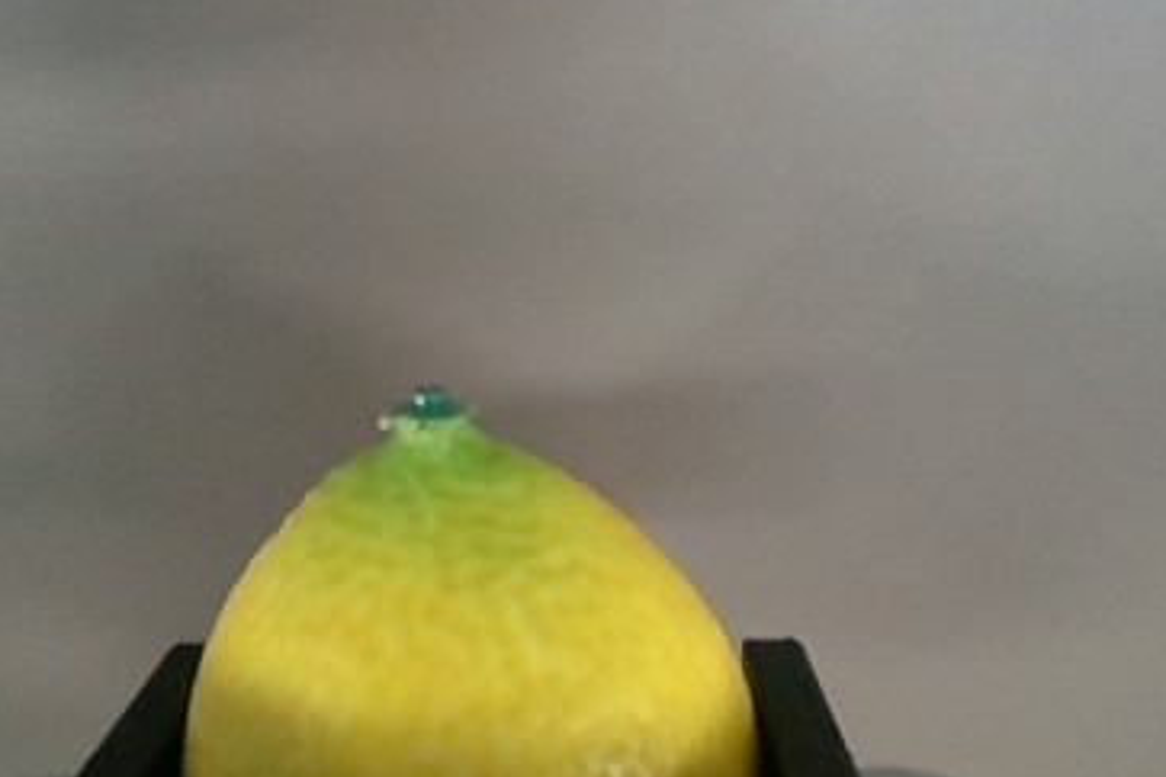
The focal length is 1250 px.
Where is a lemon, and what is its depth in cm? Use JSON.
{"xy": [473, 724], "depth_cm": 11.3}
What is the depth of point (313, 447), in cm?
21.2
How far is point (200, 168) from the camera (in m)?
0.198
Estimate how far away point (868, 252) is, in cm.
20.2
